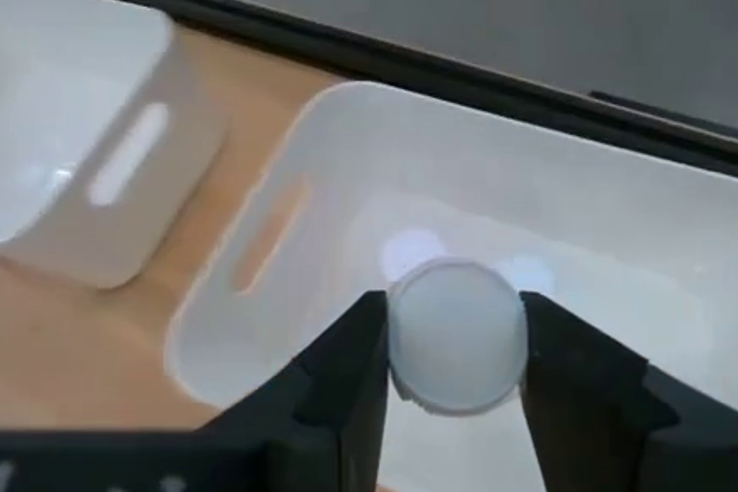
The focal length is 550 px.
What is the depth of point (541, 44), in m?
1.37
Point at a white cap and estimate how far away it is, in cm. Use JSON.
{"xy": [457, 324], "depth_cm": 9.5}
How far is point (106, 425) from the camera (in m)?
0.26
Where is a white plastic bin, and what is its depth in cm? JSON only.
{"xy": [44, 128], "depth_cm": 35.5}
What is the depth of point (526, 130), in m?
0.21
